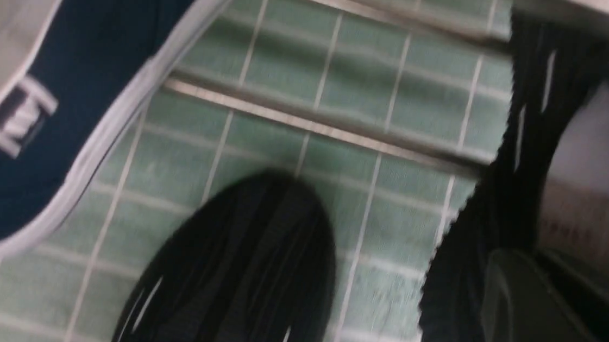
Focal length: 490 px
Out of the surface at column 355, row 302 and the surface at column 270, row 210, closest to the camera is the surface at column 270, row 210.
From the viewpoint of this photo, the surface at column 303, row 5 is 0.324 m away.
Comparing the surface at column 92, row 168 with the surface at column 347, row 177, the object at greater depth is the surface at column 347, row 177.
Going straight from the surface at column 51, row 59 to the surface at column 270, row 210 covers 0.122 m.
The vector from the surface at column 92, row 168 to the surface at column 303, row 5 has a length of 0.182 m.
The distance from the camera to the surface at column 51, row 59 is 0.166 m.
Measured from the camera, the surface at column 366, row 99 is 0.314 m away.
